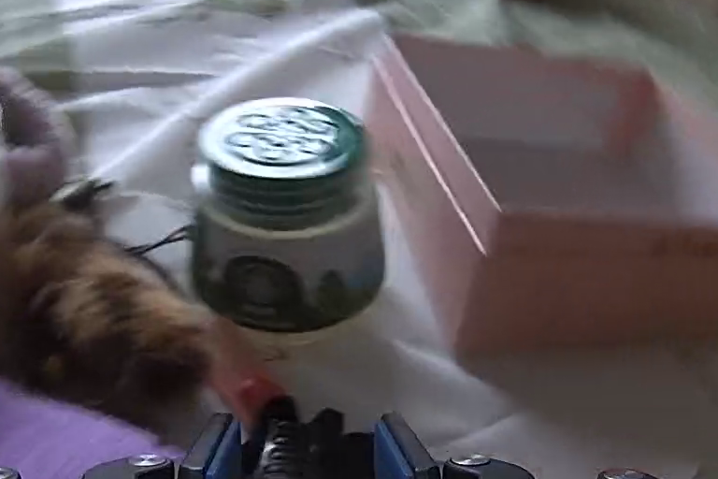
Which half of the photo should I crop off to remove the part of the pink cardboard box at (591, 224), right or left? right
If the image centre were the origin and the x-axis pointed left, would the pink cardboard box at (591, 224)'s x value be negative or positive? negative
